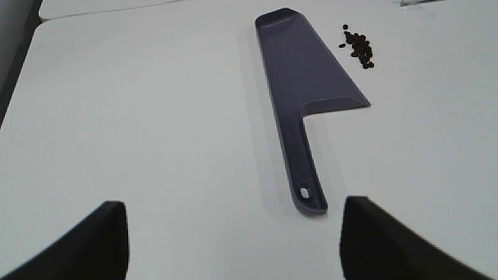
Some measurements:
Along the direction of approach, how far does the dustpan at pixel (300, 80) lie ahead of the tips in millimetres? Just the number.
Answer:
373
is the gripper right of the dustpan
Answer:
no
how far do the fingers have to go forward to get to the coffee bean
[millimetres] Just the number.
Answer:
414
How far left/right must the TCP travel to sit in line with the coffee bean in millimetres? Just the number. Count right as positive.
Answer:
165
